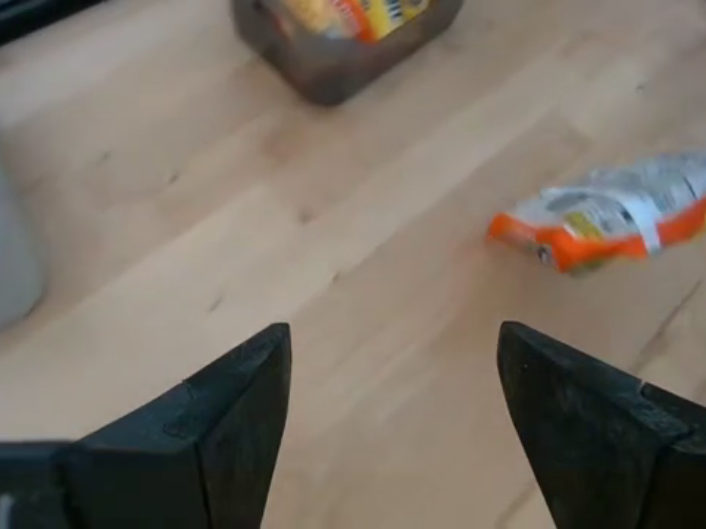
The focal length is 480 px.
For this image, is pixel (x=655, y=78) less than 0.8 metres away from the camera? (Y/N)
Y
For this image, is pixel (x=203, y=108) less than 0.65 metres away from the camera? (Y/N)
Y
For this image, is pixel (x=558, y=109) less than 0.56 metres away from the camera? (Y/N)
Y
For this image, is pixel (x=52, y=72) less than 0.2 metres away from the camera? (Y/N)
N
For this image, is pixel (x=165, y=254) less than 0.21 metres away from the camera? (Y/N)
N
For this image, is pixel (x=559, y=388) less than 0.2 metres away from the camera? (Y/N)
Y
